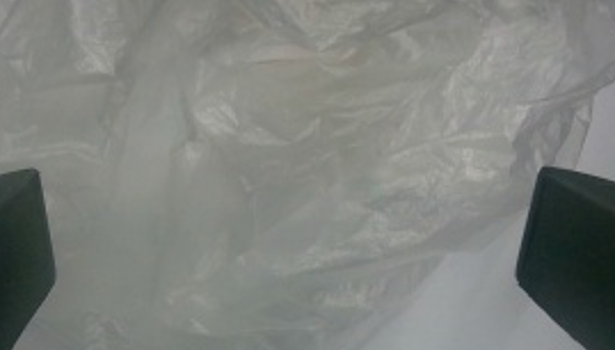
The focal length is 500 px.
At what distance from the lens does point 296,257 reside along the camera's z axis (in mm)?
166

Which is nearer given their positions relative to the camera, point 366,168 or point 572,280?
point 572,280

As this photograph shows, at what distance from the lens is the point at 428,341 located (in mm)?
199

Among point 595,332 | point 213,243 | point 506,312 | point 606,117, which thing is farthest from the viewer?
point 606,117

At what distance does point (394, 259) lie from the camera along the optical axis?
16.5 cm

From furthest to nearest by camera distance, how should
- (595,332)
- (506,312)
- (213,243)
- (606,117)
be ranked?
(606,117), (506,312), (213,243), (595,332)

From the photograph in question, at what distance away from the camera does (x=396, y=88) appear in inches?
6.55

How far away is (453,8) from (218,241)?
0.106 m

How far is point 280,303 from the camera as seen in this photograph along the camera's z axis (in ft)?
0.583

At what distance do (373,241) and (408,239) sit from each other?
0.011 metres

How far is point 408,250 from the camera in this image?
163 mm

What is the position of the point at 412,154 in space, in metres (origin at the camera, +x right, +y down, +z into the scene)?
(0.034, -0.006, 0.167)

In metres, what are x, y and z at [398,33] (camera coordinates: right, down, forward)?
(0.028, -0.044, 0.160)

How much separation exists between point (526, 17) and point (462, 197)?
0.317ft

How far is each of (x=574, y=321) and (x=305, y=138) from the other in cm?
9.0

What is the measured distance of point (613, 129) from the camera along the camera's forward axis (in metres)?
0.327

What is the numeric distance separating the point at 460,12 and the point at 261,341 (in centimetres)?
12.9

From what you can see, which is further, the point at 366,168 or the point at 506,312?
the point at 506,312

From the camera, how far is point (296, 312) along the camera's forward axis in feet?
0.595

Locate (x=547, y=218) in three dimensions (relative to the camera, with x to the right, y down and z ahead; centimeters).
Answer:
(4.0, 0.7, 8.8)

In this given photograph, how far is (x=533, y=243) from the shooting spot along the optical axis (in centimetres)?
9.1

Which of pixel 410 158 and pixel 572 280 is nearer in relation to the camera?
pixel 572 280
